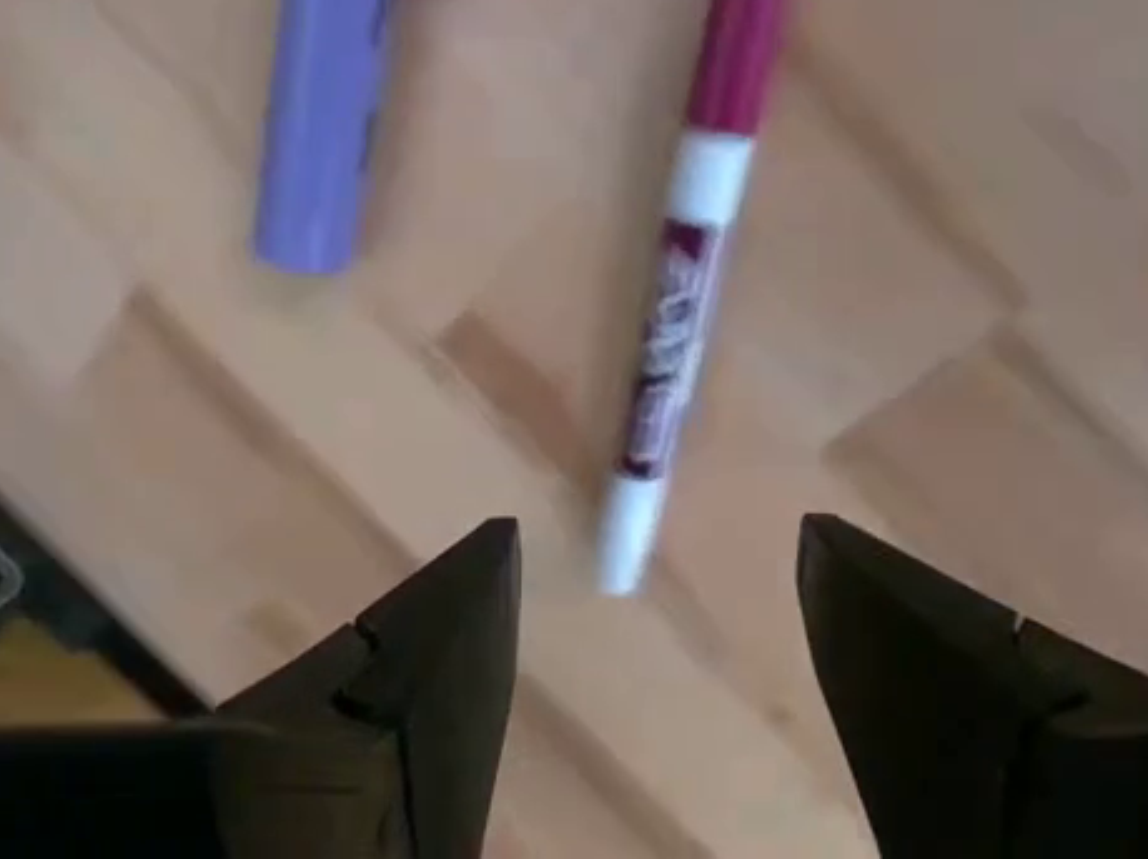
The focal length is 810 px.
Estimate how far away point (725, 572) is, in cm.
16.5
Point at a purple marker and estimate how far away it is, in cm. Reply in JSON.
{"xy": [329, 108], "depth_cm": 13.4}
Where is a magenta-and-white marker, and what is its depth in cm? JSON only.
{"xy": [683, 309], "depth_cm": 13.8}
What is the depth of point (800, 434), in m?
0.149
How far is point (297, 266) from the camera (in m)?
0.148
